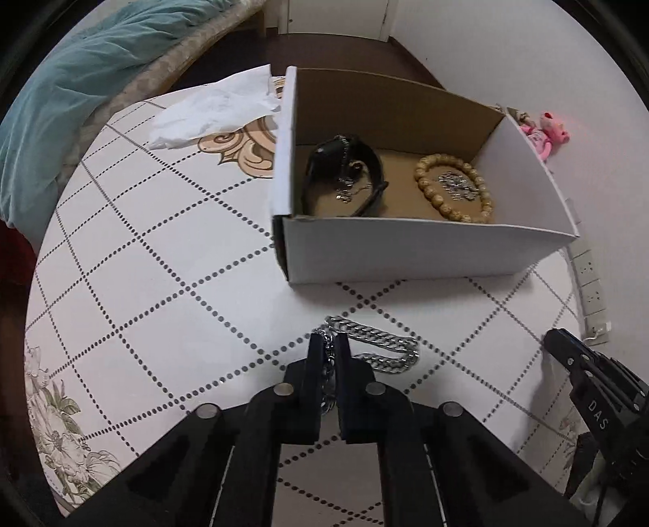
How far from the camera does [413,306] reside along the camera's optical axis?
14.5 cm

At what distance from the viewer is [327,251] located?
0.330ft

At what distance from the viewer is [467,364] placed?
5.32 inches

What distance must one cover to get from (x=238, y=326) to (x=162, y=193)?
12.4 cm

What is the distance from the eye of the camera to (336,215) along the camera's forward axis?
158 millimetres

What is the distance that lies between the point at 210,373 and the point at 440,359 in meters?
0.135

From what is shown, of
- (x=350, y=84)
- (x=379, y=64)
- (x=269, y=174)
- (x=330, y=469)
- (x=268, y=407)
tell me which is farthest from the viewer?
(x=379, y=64)

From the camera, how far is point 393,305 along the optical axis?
144mm

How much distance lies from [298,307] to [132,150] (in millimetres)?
234

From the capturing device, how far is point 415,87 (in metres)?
0.129

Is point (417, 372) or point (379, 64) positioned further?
point (379, 64)

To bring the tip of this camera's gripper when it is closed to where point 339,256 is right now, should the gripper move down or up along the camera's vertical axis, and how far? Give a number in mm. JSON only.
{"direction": "up", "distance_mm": 43}

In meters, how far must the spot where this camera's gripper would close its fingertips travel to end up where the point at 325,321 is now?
0.011

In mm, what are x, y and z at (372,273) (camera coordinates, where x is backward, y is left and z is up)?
(-133, -25, 1)

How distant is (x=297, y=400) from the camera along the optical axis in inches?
2.95

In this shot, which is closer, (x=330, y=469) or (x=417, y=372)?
(x=330, y=469)

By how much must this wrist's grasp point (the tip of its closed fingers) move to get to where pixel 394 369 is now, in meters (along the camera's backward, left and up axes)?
(0.000, -0.039, -0.019)

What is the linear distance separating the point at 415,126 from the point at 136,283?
23.4 centimetres

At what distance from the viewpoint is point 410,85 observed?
0.421 ft

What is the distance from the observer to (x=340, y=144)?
0.462 feet

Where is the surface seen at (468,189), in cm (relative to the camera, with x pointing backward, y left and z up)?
(-18.3, -12.4, 7.5)

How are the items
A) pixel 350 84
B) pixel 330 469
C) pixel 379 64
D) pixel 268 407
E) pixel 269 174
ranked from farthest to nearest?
pixel 379 64 > pixel 269 174 > pixel 350 84 > pixel 330 469 > pixel 268 407

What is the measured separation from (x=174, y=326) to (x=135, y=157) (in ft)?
0.586

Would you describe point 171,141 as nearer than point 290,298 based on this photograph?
No

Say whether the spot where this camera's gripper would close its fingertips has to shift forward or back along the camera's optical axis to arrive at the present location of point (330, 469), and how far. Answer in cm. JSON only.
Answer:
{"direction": "back", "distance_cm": 2.3}

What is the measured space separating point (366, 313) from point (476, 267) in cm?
7.7

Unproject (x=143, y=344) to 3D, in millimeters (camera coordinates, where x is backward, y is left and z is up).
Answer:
(-118, 112, -43)
